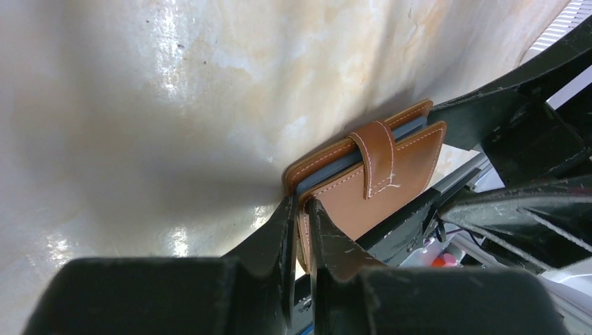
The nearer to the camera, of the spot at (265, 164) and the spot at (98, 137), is the spot at (98, 137).
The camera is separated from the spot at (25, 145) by 7 cm.
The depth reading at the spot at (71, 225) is 8 cm.
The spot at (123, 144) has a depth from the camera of 8 cm.
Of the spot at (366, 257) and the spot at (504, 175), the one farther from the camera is the spot at (504, 175).
